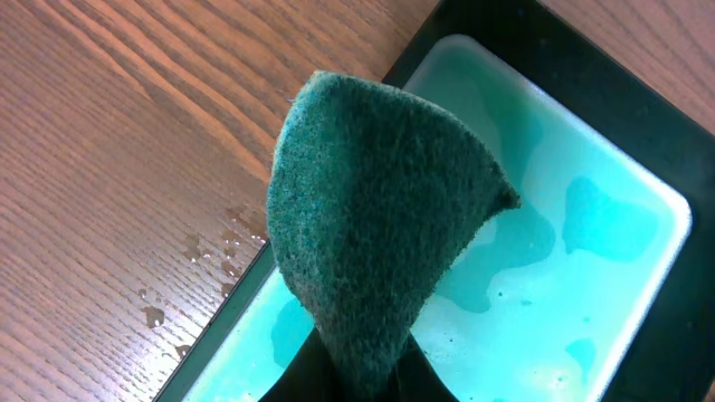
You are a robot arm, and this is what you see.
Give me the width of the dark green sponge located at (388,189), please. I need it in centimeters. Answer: 4.2
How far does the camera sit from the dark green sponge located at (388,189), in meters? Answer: 0.072
